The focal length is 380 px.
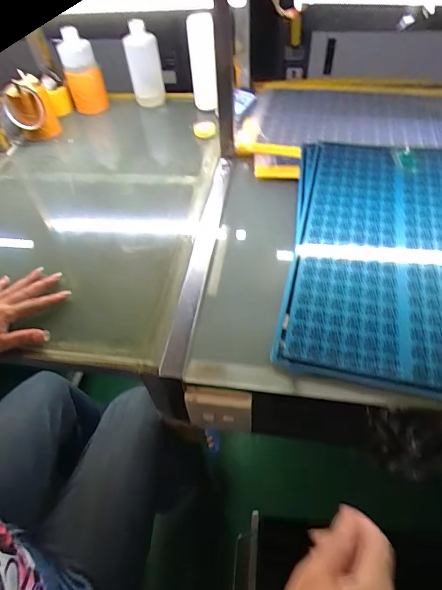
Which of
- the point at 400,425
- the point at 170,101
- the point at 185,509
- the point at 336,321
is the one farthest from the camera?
the point at 185,509

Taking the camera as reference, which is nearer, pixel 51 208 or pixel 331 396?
pixel 331 396

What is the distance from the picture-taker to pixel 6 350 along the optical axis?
1.589 feet

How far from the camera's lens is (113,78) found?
87.1 cm

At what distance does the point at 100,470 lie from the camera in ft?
1.739

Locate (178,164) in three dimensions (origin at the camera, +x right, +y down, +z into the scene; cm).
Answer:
(-9.8, -30.0, 86.2)

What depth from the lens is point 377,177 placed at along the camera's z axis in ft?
2.180

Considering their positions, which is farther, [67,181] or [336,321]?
[67,181]

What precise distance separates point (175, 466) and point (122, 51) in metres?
0.953

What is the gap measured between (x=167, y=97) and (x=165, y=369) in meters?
0.641

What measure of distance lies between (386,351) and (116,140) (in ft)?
2.540

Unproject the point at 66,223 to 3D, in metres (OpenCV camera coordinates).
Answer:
(-0.392, -0.181, 0.954)

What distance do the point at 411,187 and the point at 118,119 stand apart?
2.098ft

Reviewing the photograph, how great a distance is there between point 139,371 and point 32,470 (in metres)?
0.286

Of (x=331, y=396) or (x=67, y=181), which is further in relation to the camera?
(x=67, y=181)

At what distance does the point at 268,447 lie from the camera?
0.955m

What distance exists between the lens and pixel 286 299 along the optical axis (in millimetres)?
519

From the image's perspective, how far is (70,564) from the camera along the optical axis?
431mm

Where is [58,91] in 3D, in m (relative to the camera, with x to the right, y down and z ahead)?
(-0.324, -0.407, 0.752)

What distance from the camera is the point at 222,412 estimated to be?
48.6cm

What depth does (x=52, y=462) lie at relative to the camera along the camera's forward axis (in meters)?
0.609

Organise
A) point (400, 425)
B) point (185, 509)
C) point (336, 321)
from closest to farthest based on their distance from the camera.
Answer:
point (400, 425)
point (336, 321)
point (185, 509)

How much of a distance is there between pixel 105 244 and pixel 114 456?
0.561m
